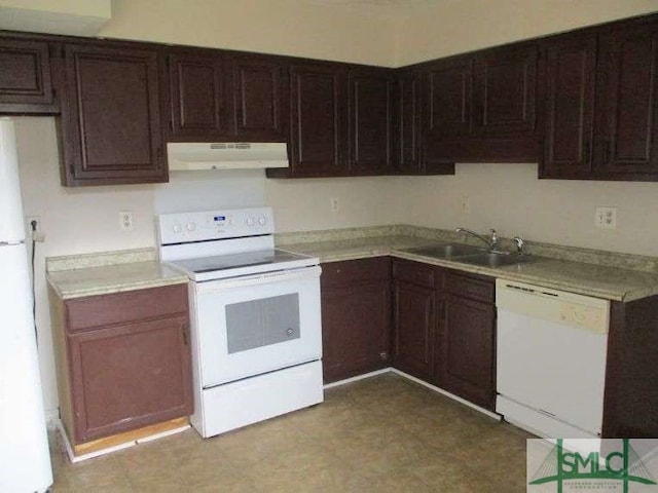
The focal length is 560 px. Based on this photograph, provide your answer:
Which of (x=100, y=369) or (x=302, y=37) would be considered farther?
(x=302, y=37)

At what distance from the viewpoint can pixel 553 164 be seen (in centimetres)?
298

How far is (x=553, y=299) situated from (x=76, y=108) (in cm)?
260

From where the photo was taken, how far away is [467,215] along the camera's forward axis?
3.91 meters

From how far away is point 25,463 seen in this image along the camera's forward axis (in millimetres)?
2502

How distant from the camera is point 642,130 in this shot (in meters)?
2.61

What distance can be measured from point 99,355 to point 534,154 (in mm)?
2545

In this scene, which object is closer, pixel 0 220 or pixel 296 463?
pixel 0 220

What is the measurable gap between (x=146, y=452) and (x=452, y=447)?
162cm

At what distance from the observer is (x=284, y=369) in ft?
10.9

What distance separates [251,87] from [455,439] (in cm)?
234

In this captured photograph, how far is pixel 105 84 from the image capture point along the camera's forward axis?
9.69 feet

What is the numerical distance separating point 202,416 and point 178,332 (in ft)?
1.58

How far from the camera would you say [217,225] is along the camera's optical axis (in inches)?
140

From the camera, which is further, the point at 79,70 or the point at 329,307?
the point at 329,307

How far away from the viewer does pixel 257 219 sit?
3713 mm

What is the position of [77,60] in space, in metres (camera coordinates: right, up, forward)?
(-1.29, 0.96, 2.87)

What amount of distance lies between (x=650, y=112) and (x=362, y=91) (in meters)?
1.86

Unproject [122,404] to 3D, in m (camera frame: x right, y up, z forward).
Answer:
(-1.08, -0.83, 2.93)

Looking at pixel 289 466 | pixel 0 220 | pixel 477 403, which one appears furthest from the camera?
pixel 477 403

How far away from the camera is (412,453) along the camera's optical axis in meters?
2.88

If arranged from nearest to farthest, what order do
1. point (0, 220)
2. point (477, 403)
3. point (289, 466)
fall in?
point (0, 220), point (289, 466), point (477, 403)

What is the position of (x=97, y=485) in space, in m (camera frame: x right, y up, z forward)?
(-1.10, -1.14, 2.66)
